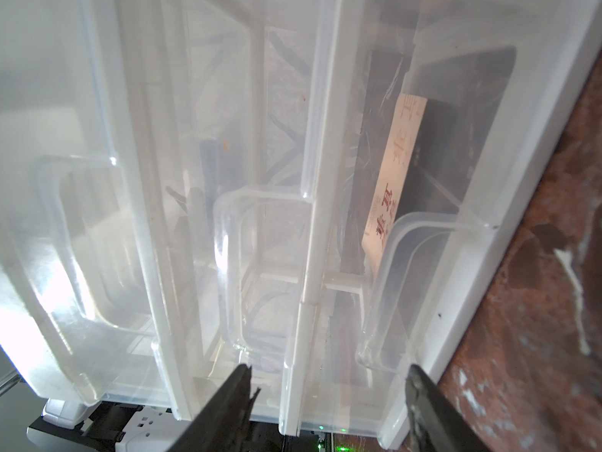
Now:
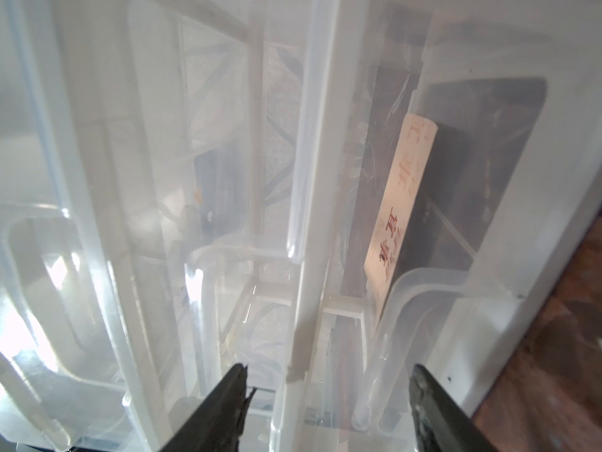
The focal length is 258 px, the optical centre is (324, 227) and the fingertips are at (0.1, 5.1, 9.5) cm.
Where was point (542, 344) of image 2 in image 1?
[513, 267]
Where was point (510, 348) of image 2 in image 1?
[489, 275]
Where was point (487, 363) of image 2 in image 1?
[470, 292]
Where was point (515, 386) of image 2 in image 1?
[494, 307]
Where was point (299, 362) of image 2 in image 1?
[311, 298]
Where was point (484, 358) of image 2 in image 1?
[468, 288]
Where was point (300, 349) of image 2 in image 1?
[312, 287]
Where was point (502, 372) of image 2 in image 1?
[483, 298]
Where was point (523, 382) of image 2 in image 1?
[499, 302]
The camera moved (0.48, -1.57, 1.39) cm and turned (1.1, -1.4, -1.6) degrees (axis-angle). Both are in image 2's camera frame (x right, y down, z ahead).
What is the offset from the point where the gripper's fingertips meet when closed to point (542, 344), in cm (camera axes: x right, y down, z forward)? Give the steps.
Same point in image 1: (513, 267)
Lens distortion: small
Without the rotation = (513, 267) rotated by (-1.1, 1.4, 1.6) degrees = (522, 278)
Disparity in y = 278 − 344 = -66 px
Pixels from centre = 278 − 227 = 51 px
Depth = (focal length × move down − pixels from centre × move ahead) ÷ disparity = (258 × (-1.57) − 51 × 1.39) ÷ (-66) = (-405.06 − 70.89) ÷ (-66) = -475.95 ÷ (-66) = 7.2 cm
Right of the camera ≈ 6.1 cm
Down from the camera ≈ 3.0 cm
Offset = (right, down, depth) − fingertips = (6.1, 3.0, 7.2) − (0.1, 5.1, 9.5) = (6.0, -2.1, -2.3) cm
Would closing now pinch that exact spot? no
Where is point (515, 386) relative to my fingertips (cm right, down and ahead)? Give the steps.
Same point in image 1: (494, 307)
Lens distortion: small
Without the rotation = (494, 307) rotated by (-1.1, 1.4, 1.6) degrees = (502, 319)
Disparity in y = 319 − 386 = -67 px
Pixels from centre = 319 − 227 = 92 px
Depth = (focal length × move down − pixels from centre × move ahead) ÷ disparity = (258 × (-1.57) − 92 × 1.39) ÷ (-67) = (-405.06 − 127.88) ÷ (-67) = -532.94 ÷ (-67) = 8.0 cm
Right of the camera ≈ 5.9 cm
Down from the camera ≈ 4.6 cm
Offset = (right, down, depth) − fingertips = (5.9, 4.6, 8.0) − (0.1, 5.1, 9.5) = (5.8, -0.5, -1.5) cm
Would closing now pinch that exact spot? no
